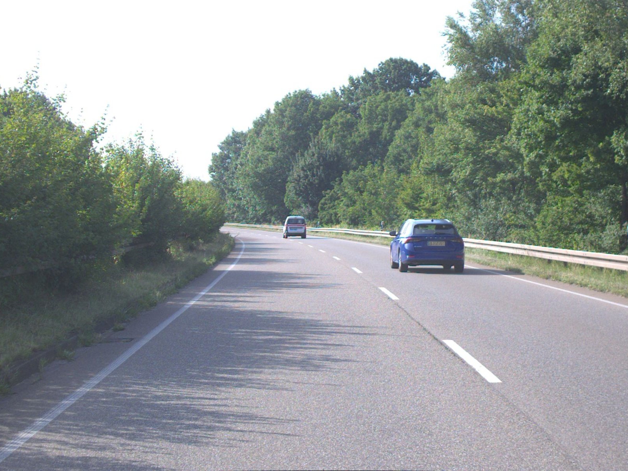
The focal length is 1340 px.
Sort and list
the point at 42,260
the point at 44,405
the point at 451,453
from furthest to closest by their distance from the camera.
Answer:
the point at 42,260, the point at 44,405, the point at 451,453

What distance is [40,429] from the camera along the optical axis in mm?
9645

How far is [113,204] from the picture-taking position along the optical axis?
20.3 meters

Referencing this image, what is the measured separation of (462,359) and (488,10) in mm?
47960

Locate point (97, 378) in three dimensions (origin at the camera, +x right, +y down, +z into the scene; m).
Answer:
(-2.02, 1.33, 12.58)

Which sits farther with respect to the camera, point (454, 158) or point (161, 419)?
point (454, 158)

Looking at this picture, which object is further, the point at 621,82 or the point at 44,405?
the point at 621,82

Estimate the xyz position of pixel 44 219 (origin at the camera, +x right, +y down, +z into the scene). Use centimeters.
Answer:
(-302, -18, 1504)

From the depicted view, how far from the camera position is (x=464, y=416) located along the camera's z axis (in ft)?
33.9

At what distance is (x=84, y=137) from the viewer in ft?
66.5

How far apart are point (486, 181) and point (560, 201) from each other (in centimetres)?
1097

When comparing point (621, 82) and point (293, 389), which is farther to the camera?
point (621, 82)

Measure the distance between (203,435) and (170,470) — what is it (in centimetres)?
118

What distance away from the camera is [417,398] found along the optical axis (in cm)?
1132

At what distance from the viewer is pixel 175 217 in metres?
30.8

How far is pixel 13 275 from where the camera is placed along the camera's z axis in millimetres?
15606

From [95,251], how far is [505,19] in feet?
128

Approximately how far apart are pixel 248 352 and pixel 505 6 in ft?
156

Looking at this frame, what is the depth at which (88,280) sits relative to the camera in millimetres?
21374

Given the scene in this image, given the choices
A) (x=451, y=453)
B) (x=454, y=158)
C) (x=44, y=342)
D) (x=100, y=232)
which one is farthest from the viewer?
(x=454, y=158)

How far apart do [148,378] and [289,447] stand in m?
3.88

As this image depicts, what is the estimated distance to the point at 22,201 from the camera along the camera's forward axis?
15.5 metres

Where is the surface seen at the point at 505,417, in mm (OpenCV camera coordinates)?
(1470, 1383, 10323)
